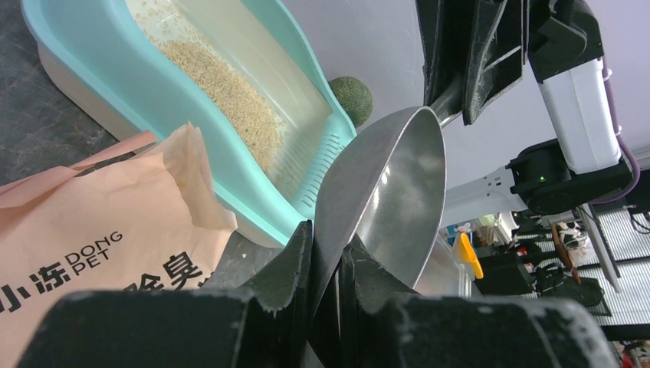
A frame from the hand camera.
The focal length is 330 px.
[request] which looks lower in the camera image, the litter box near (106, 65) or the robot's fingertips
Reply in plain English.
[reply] In the camera image, the robot's fingertips appear lower than the litter box near (106, 65).
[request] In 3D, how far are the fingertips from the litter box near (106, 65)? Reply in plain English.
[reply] It's 12.5 inches.
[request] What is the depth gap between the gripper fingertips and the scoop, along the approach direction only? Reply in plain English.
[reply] 1.3 inches.
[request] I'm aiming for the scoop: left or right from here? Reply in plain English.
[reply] Should be right.
